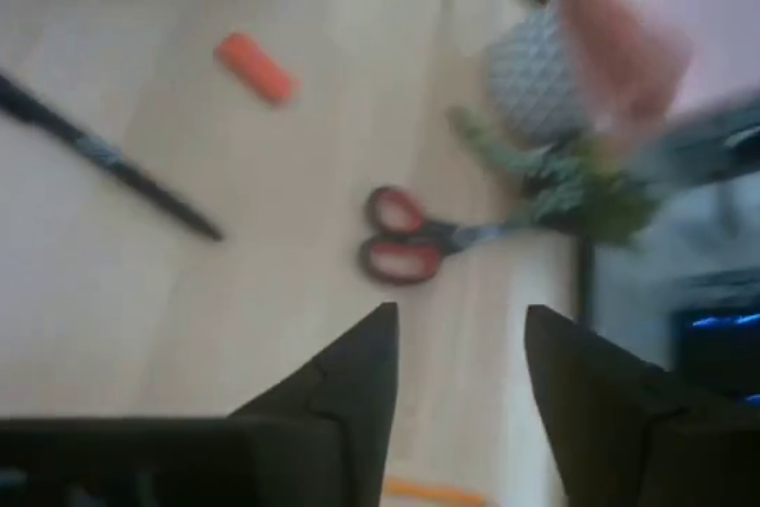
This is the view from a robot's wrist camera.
<question>If the two vertical halves of the frame changed places, would the orange eraser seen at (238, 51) be found to the right of the centre line?</question>
<answer>yes</answer>
<question>Suppose a check flags an error unless the orange eraser sits left of the gripper from the camera's view. Would the check pass?</question>
<answer>yes</answer>
